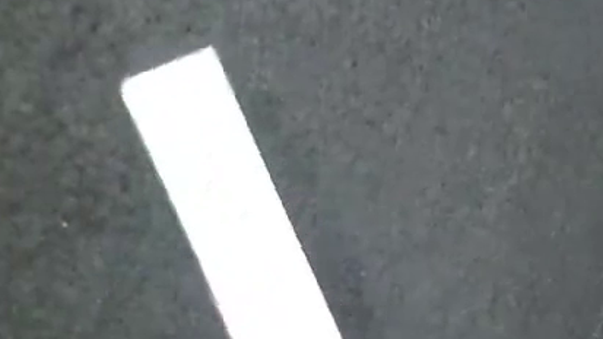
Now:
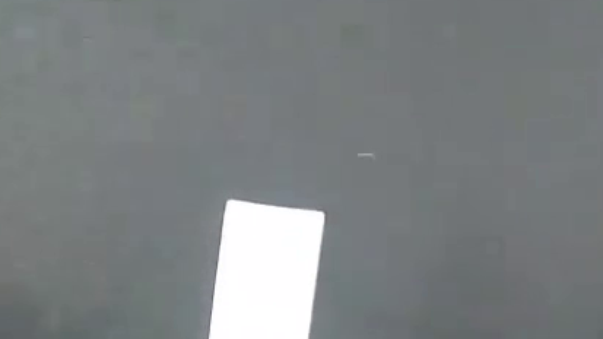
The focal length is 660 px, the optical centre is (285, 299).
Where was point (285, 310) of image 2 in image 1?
moved
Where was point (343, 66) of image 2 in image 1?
out of view
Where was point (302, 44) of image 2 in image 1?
out of view
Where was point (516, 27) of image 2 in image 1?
out of view
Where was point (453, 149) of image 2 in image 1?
out of view
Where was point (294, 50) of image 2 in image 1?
out of view
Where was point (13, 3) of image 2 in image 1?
out of view
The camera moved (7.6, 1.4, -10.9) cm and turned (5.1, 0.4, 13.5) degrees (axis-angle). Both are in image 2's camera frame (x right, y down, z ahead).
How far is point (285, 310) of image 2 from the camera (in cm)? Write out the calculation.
Same point in image 1: it moved, so can't triangulate
Estimated depth ≈ 12.2 cm
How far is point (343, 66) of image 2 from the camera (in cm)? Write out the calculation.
Same point in image 1: out of view, so can't triangulate
Estimated depth ≈ 25.2 cm
